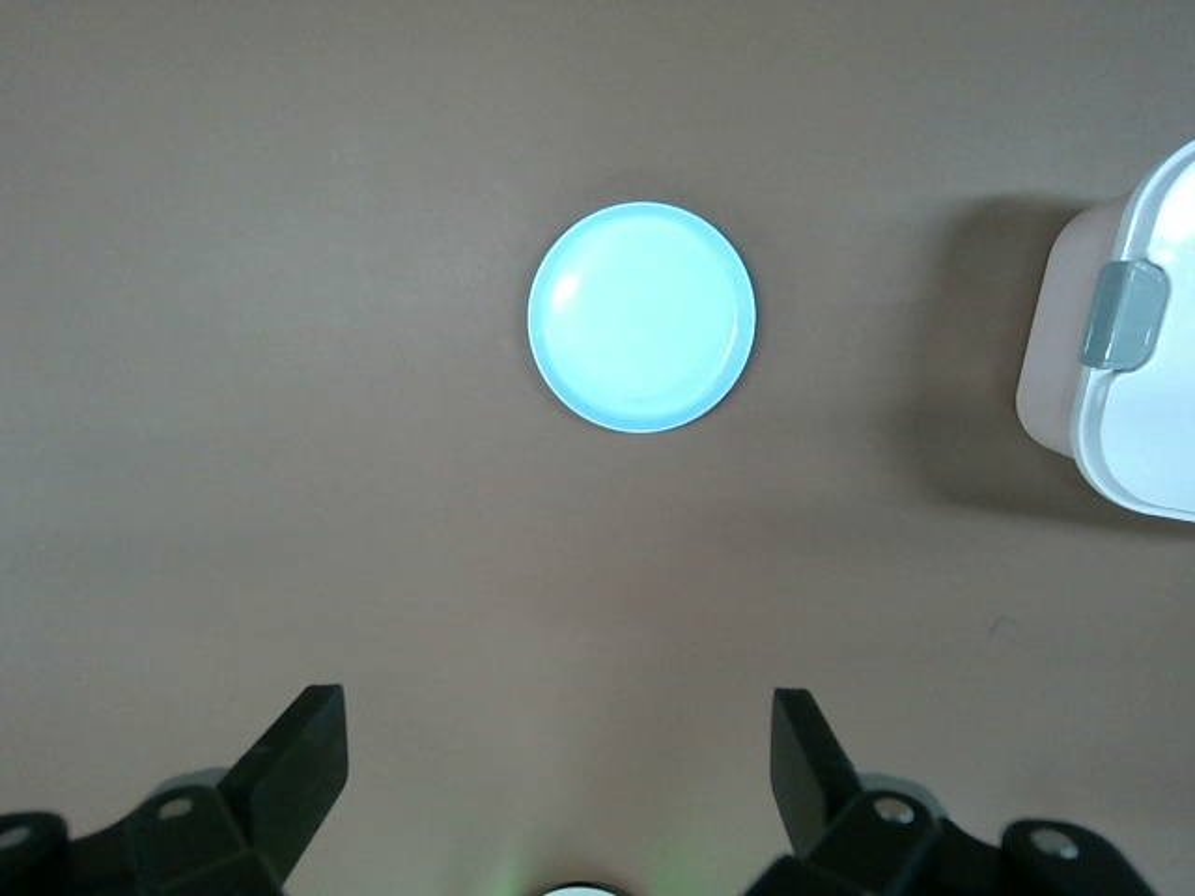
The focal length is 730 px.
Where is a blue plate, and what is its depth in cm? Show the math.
Pixel: (641, 308)
Edges: (561, 398), (722, 237)
Size in pixels = sqrt((722 - 561)**2 + (398 - 237)**2) = 228 px
Actual size ~ 18.5 cm
Distance from the camera = focal length * actual size / size in pixels = 730 * 18.5 / 228 = 59.2 cm
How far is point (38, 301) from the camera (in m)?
0.639
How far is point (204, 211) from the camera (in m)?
0.616
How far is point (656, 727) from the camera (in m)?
0.674
